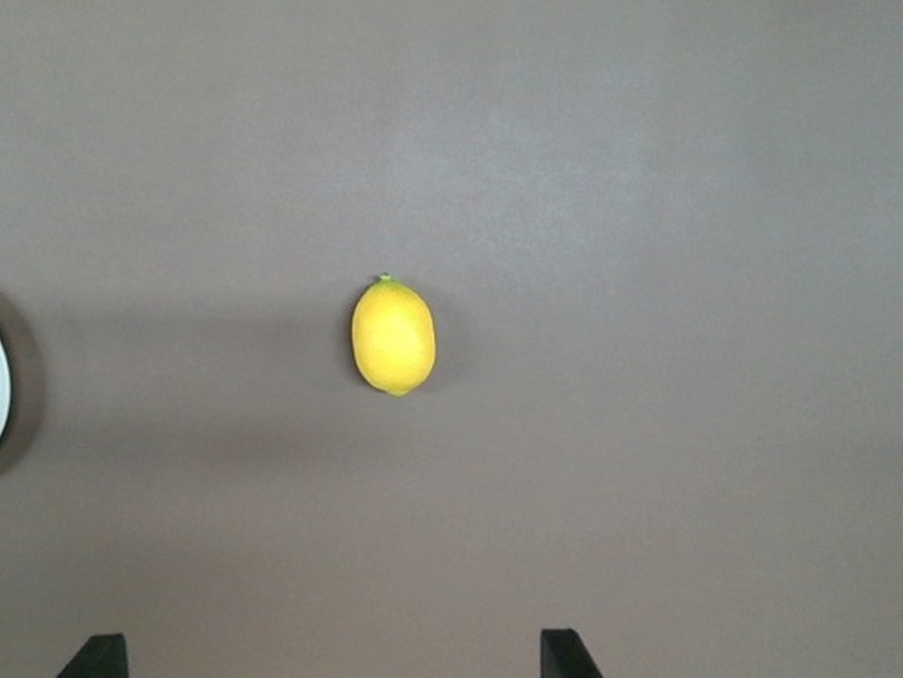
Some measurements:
Tell me whether the lemon at pixel column 391, row 317 is left or right of the end effector.
1. right
2. left
1
How far is the lemon at pixel column 391, row 317 from me, looking through this camera?
1. 95.9 centimeters
2. 52.4 centimeters
2
